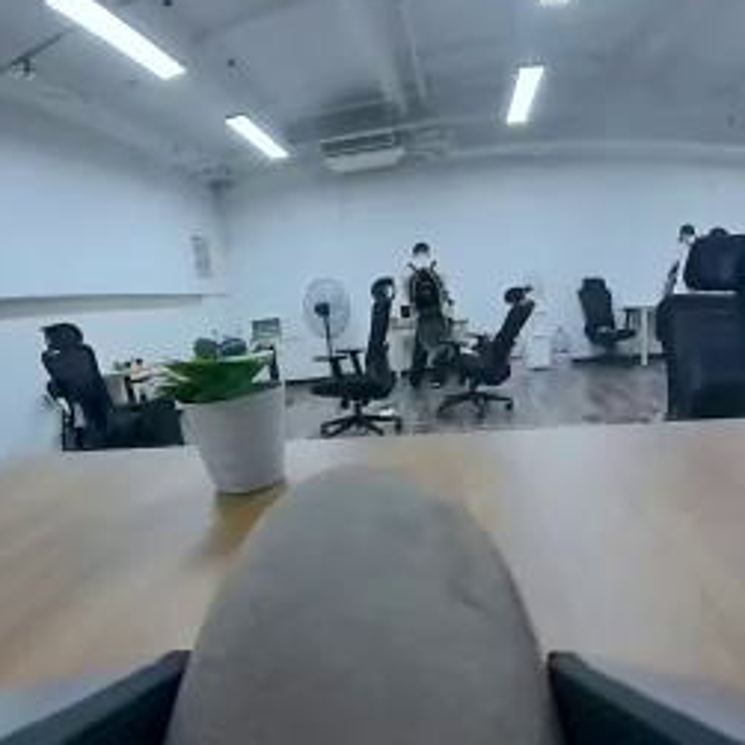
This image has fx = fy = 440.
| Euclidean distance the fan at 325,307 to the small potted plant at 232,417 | 524 cm |
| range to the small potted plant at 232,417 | 39 cm |
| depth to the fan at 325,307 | 538 cm |
